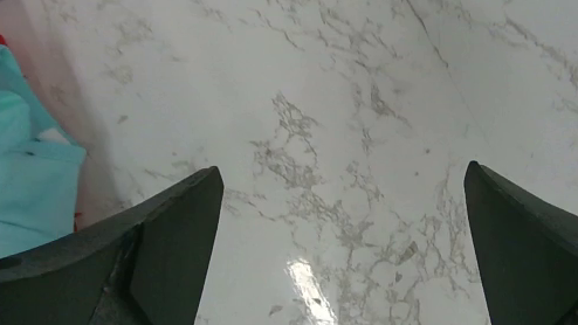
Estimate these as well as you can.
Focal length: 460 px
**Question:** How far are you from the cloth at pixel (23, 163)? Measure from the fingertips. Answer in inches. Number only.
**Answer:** 12.2

